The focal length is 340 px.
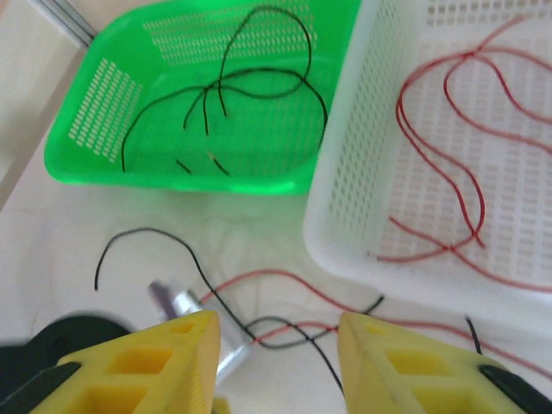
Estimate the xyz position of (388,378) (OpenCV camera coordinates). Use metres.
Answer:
(0.020, 0.031, 0.060)

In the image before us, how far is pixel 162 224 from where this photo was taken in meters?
0.433

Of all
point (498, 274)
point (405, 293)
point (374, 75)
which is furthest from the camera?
point (374, 75)

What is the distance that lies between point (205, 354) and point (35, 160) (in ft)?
2.132

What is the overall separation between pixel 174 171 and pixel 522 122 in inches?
15.56

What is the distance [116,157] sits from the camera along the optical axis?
486 mm

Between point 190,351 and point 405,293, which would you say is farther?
point 405,293

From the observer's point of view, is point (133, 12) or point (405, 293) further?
point (133, 12)

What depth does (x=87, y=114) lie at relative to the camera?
0.453 meters

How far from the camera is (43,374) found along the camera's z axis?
60 millimetres

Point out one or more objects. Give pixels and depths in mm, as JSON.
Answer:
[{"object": "green basket", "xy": [172, 183], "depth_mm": 322}, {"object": "white basket", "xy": [362, 172], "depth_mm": 311}]

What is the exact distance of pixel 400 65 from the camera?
14.61 inches

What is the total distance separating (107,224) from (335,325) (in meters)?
0.336

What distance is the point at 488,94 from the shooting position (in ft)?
1.124

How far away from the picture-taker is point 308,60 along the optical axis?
425mm

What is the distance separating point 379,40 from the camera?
325 mm

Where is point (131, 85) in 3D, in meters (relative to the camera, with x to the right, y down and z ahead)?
(-0.216, -0.183, 0.508)

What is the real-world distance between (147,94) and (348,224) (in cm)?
40.2
